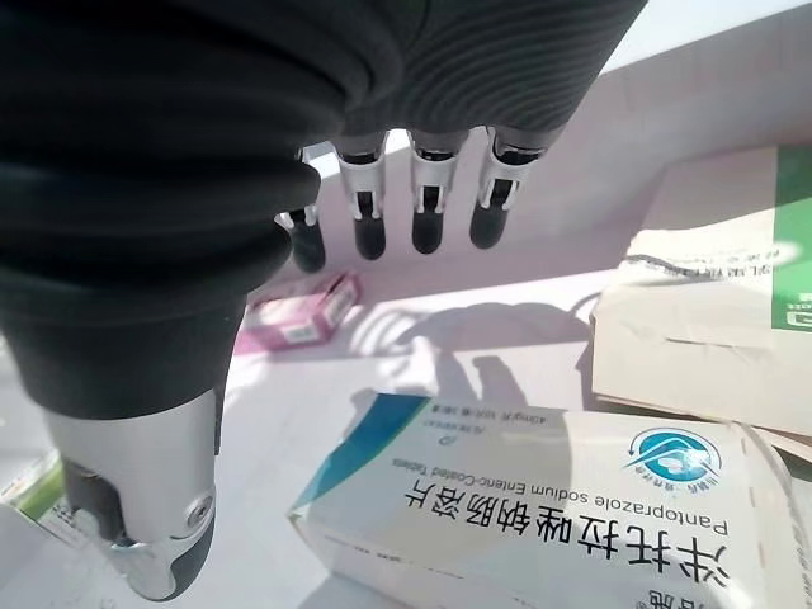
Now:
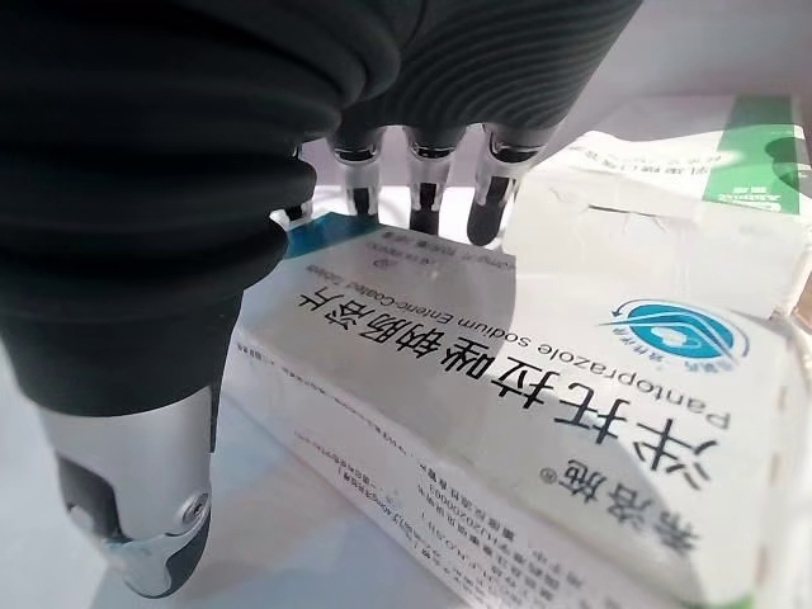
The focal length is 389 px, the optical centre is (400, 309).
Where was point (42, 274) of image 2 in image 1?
on the gripper
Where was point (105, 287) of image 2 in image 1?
on the gripper
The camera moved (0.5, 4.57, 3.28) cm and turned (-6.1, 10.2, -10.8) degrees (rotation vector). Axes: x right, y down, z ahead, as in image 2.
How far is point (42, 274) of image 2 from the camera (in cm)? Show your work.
Match in image 1: it moves with the camera, so can't triangulate
Depth by eye ≈ 3.6 cm
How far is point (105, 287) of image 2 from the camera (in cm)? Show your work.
Match in image 1: it moves with the camera, so can't triangulate
Depth by eye ≈ 3.8 cm
